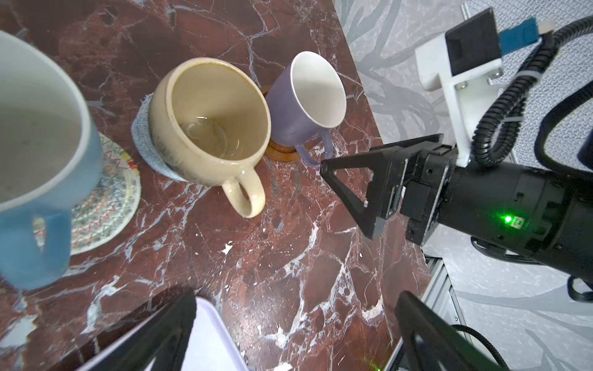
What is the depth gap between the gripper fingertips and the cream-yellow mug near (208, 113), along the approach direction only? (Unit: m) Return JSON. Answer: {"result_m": 0.187}
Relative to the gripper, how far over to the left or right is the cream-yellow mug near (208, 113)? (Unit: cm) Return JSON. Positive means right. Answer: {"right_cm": -9.6}
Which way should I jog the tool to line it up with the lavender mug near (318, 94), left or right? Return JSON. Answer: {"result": "right"}
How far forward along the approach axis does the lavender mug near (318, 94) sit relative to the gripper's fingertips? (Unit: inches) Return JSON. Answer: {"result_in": 9.8}
